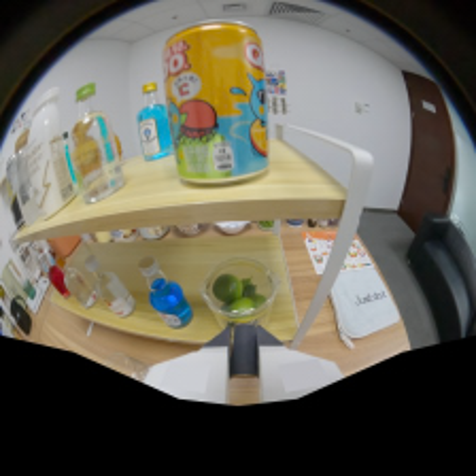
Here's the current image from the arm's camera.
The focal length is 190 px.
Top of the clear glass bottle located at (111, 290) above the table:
25.3 centimeters.
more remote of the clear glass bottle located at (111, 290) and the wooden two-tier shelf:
The clear glass bottle.
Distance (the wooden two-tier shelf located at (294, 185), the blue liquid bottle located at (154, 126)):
16.3 centimeters.
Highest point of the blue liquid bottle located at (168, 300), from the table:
25.8 centimeters.
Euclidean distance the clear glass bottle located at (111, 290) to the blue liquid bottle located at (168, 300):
8.3 centimeters.
